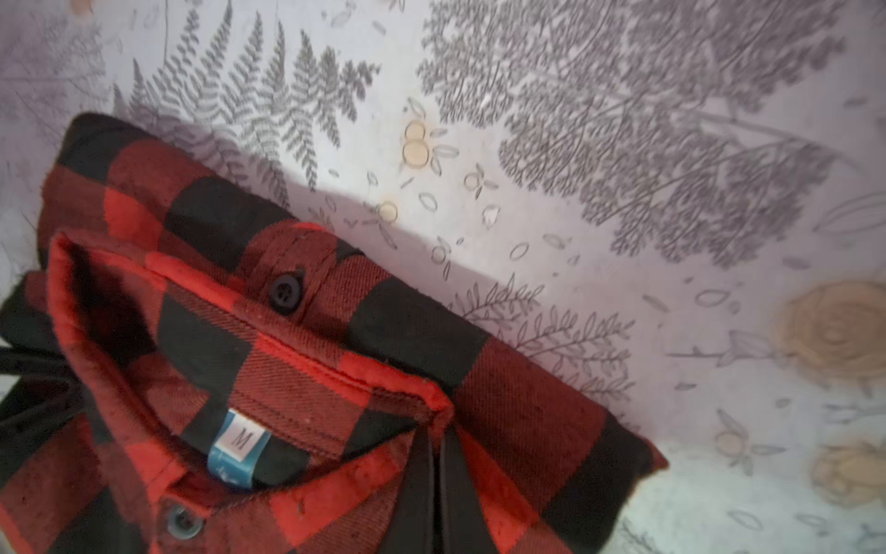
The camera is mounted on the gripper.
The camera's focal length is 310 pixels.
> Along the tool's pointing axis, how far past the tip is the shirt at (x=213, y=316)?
0.024 metres.
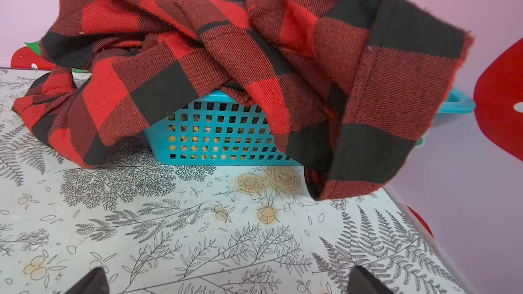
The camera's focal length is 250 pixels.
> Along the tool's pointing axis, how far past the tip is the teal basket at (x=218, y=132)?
0.151 metres.
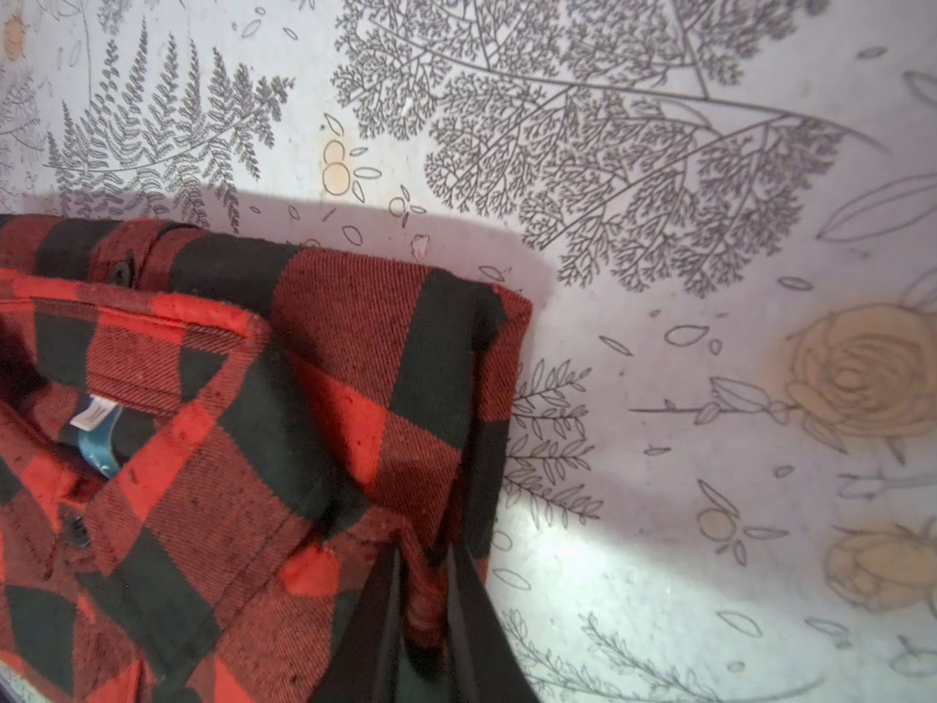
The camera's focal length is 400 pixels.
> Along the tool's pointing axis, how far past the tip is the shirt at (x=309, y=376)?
0.026 metres.
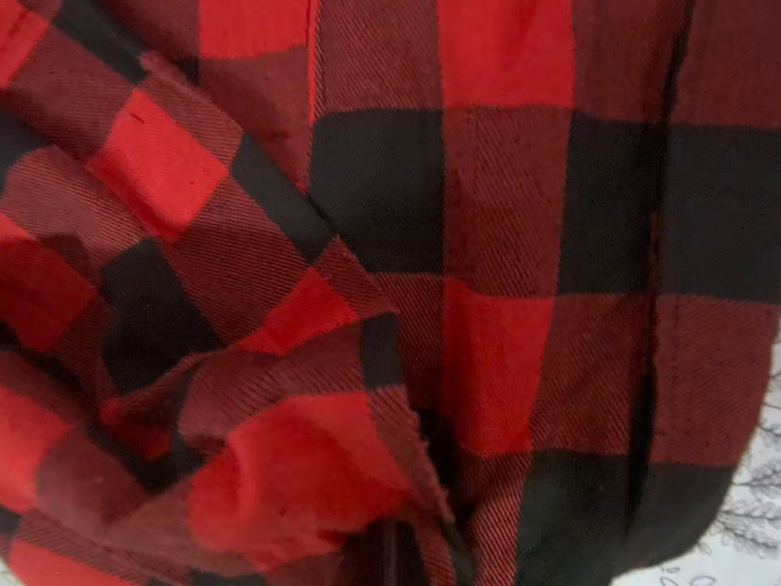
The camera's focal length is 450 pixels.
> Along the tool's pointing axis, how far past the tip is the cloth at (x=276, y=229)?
0.055 metres.
